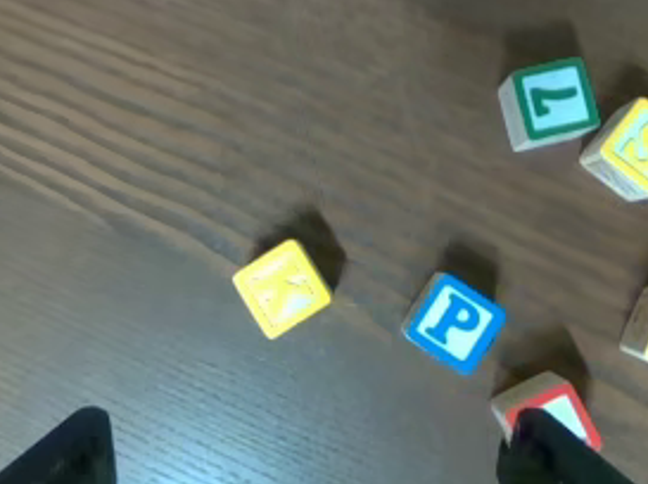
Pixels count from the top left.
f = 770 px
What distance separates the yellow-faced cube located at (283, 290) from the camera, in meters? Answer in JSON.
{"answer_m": 0.311}
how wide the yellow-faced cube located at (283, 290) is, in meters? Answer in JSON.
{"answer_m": 0.031}
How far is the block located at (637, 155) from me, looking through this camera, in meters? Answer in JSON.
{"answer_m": 0.308}
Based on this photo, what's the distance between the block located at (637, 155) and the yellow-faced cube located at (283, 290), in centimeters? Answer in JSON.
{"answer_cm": 15.2}
